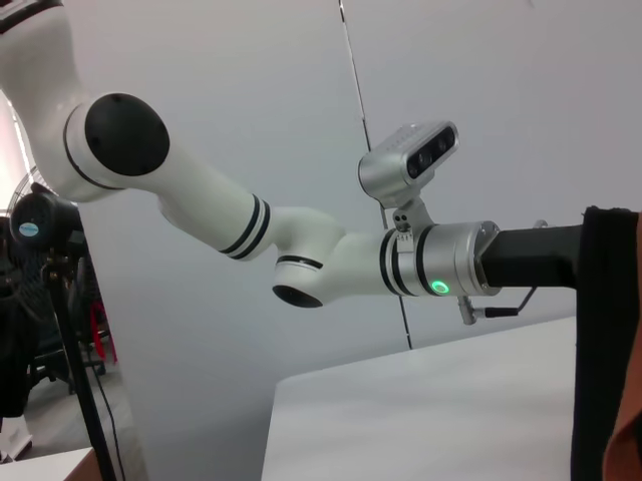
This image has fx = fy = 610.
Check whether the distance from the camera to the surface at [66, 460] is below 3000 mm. Yes
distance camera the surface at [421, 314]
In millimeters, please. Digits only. 825
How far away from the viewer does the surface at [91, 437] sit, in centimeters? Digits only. 157
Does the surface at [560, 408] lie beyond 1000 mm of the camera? No
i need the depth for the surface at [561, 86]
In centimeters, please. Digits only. 78
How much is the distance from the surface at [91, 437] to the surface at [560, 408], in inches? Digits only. 52
